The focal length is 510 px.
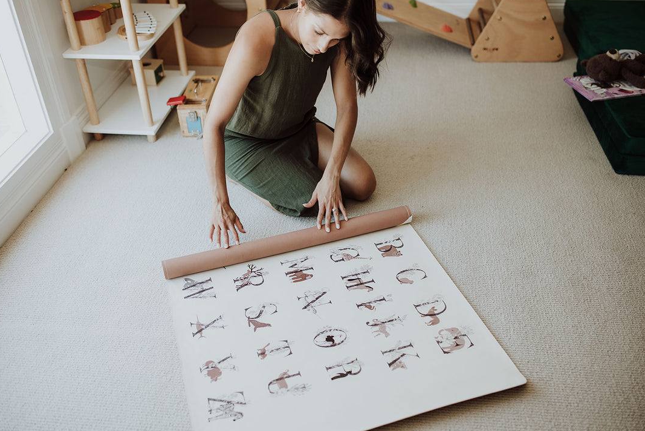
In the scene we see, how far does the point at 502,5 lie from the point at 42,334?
7.59ft

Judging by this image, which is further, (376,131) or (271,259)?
(376,131)

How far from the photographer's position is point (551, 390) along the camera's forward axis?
1.13 m

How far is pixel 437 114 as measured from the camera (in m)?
2.17

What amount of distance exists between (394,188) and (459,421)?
33.5 inches

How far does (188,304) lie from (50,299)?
0.37 m

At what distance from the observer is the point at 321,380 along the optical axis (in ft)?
3.69

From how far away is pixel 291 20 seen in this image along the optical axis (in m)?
1.38

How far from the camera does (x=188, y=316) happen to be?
1278 millimetres

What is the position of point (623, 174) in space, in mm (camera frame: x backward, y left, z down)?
(-1805, -1072, -145)

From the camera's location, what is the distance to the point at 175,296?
133 cm

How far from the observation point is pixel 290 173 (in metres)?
1.58

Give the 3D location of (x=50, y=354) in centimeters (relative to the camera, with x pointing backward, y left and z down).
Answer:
(-120, 64, 33)

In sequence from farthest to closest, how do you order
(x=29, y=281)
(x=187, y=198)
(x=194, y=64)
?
(x=194, y=64) > (x=187, y=198) > (x=29, y=281)

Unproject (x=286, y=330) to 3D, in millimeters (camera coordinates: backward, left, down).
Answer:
(-1239, 88, 280)

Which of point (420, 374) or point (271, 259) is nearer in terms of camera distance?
point (420, 374)

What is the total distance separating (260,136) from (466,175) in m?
0.74

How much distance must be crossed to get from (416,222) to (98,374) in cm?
98

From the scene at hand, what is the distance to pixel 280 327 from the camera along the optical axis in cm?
125

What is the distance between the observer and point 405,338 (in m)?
1.22

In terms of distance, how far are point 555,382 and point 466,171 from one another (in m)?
0.87

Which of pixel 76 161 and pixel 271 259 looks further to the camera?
pixel 76 161

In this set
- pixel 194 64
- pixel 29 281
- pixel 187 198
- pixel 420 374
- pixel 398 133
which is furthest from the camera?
pixel 194 64
